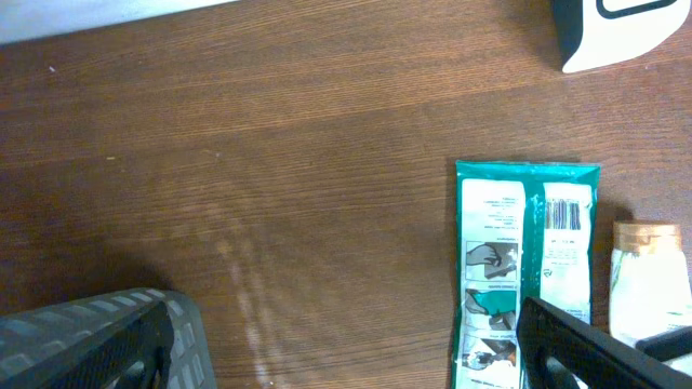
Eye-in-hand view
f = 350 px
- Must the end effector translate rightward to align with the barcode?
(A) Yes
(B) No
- (A) Yes
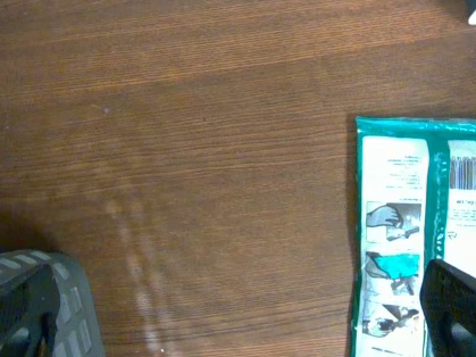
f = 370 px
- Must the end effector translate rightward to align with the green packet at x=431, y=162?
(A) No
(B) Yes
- (B) Yes
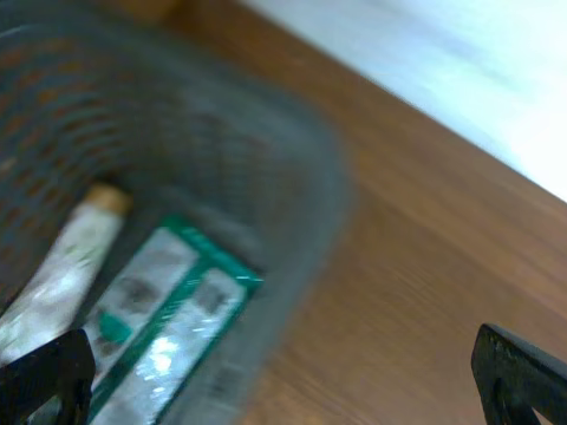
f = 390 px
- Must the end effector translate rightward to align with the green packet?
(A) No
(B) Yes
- (A) No
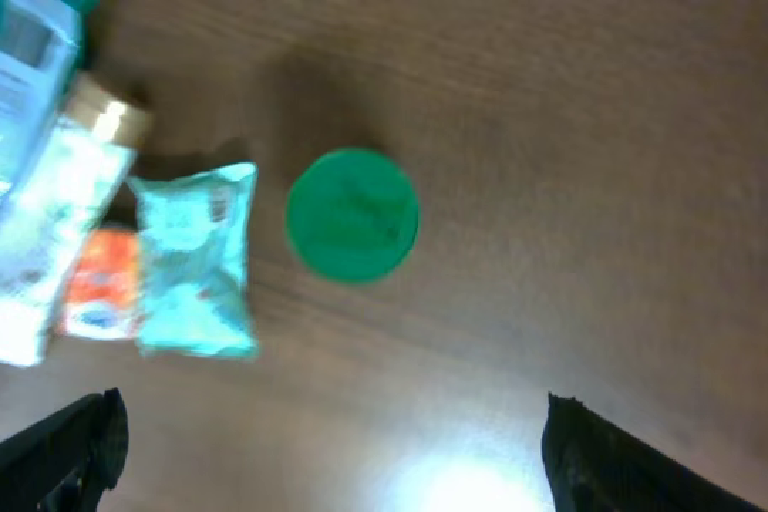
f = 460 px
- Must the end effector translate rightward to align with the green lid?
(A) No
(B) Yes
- (B) Yes
